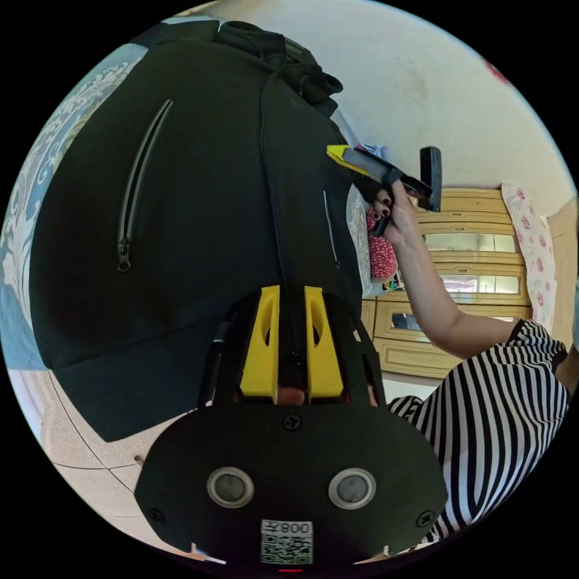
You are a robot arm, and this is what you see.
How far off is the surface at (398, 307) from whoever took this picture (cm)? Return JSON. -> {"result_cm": 184}
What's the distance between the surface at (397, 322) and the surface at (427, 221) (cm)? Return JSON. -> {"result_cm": 128}
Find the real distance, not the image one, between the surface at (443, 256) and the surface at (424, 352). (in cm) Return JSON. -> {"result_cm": 118}
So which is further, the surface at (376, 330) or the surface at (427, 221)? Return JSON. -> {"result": "surface at (376, 330)"}
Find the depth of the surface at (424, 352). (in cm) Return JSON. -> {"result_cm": 167}
